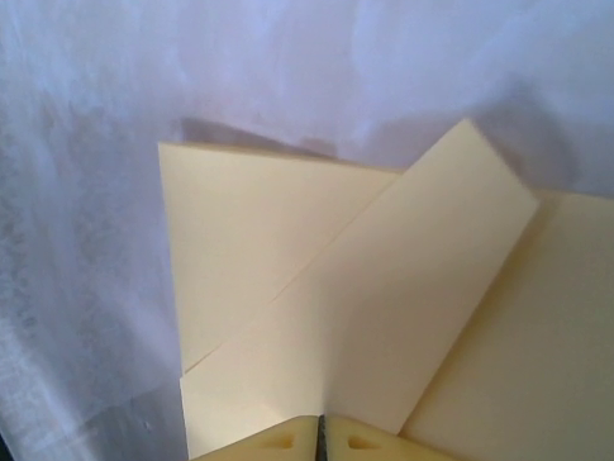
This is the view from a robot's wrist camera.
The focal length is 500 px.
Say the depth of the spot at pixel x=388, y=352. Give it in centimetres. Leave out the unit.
8.1
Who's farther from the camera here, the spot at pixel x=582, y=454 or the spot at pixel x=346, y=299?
spot at pixel x=346, y=299
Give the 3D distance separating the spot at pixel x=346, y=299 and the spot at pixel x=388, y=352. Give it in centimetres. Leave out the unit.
1.2
